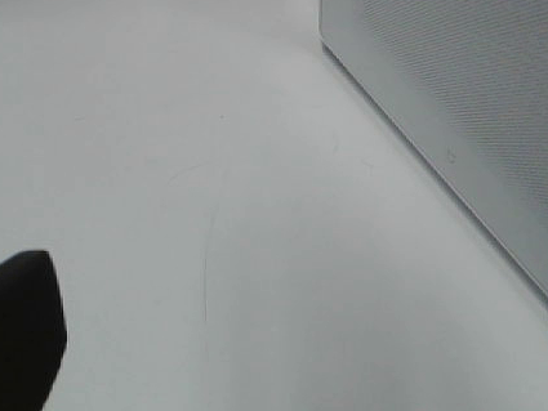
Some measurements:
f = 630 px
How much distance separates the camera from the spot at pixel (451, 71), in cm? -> 39.1 cm
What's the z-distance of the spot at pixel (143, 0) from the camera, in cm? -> 60.4 cm
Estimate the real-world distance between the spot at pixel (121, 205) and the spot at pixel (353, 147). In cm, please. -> 17.7 cm
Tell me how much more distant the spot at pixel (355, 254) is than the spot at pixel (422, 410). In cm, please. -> 6.0 cm
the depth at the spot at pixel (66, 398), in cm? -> 38.5 cm
